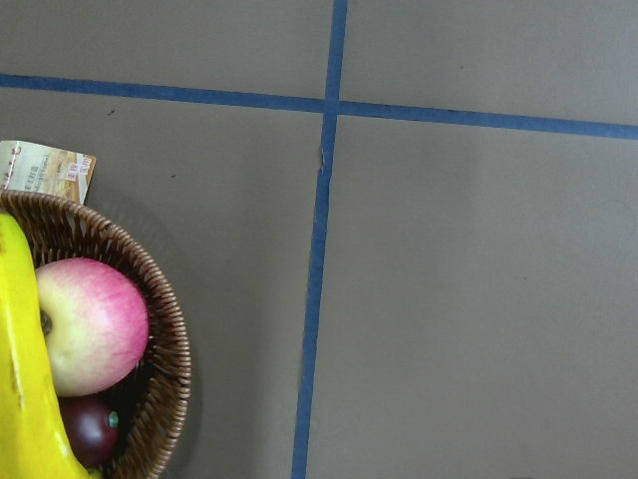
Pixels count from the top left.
What's the camera depth reading for the dark red fruit at pixel <85, 425>?
Answer: Approximately 281 mm.
What's the camera depth reading for the spot at pixel <46, 228>?
Answer: Approximately 313 mm.
What's the camera depth reading for the pink apple at pixel <89, 323>?
Answer: Approximately 257 mm.
